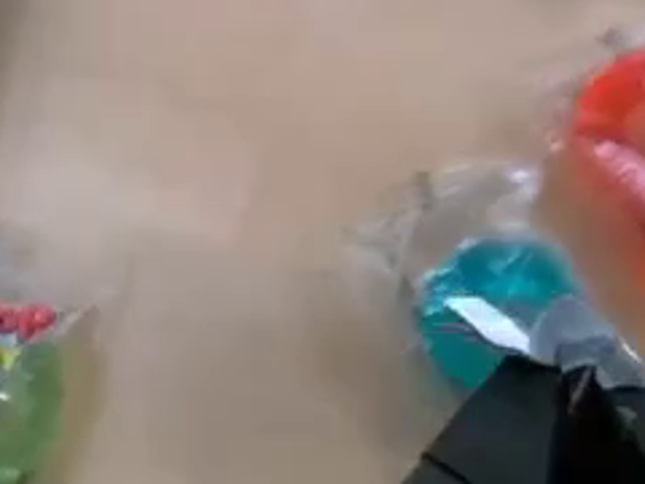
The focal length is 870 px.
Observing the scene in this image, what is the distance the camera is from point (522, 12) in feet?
0.489

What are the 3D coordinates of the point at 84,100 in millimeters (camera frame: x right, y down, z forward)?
(-38, -23, 153)

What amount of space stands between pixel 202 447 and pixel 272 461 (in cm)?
1.2

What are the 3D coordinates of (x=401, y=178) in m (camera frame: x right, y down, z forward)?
(0.014, -0.011, 0.150)

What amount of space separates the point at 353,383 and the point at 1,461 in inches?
2.20

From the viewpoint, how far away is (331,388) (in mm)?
150

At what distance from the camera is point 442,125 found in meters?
0.149

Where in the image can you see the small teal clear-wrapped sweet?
[487,291]

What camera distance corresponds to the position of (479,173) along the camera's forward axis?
149 millimetres

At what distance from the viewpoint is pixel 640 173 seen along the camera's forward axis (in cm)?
13.9

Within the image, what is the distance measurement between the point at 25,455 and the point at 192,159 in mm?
54

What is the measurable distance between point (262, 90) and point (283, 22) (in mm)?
12

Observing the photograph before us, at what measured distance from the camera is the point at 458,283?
0.140 meters

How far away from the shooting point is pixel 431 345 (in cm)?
14.5

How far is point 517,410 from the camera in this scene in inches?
3.28
